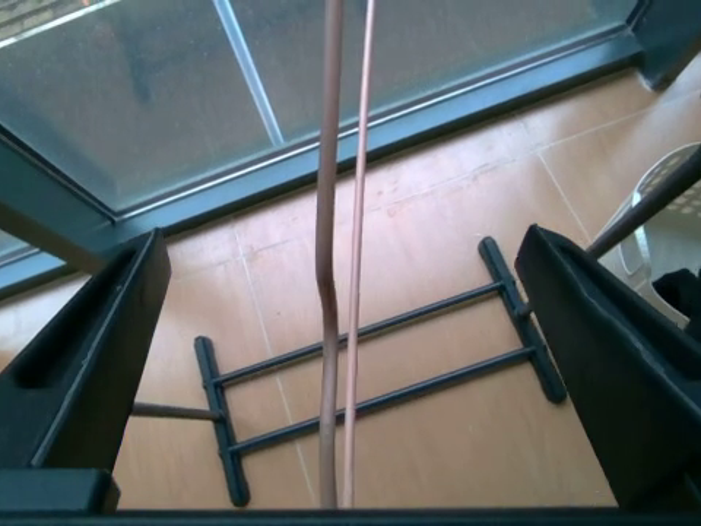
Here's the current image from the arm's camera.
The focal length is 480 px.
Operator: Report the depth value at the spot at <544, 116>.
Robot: Approx. 1.33 m.
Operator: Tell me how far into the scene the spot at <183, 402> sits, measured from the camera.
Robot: Approx. 1.14 m.
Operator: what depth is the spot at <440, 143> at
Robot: Approx. 1.32 m.
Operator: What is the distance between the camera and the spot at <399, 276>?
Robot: Approx. 1.20 m.
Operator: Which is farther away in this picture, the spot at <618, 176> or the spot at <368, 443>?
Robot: The spot at <618, 176>.
